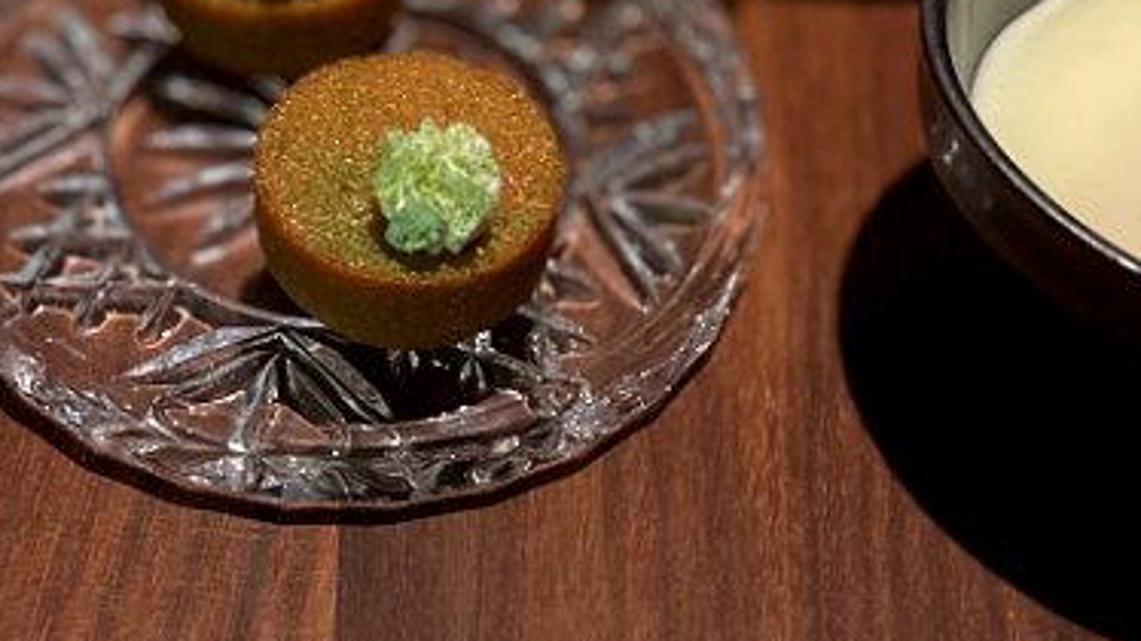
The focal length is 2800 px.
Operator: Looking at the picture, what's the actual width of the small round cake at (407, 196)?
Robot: 4.2cm
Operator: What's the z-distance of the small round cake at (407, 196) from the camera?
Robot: 38.2cm
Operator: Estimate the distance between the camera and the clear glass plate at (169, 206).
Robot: 42.8cm
